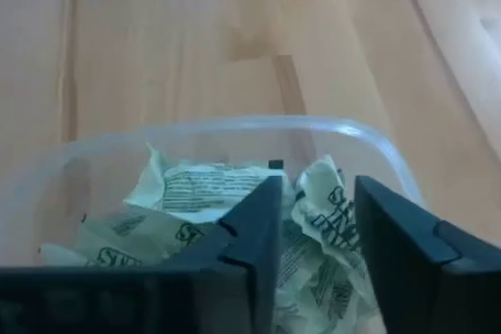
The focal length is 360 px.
1. Work out how far the gripper fingertips are from the container at pixel 76,185. I need it in cm. Leave out the unit.
12.3
